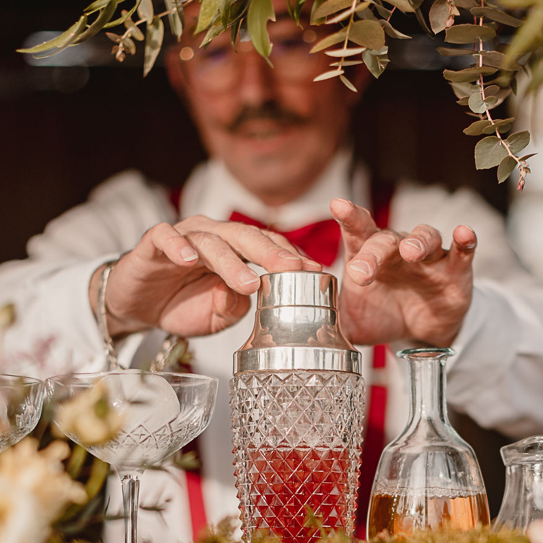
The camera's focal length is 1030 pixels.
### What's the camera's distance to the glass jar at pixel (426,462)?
Looks like 85.7 centimetres.

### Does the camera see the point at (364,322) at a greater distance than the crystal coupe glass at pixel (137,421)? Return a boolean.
True

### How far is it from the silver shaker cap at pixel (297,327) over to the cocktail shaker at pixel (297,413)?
Best guess: 7.4 centimetres.

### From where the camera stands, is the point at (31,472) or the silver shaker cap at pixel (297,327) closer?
The nearer one is the point at (31,472).

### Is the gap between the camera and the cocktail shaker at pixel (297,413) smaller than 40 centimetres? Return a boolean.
False

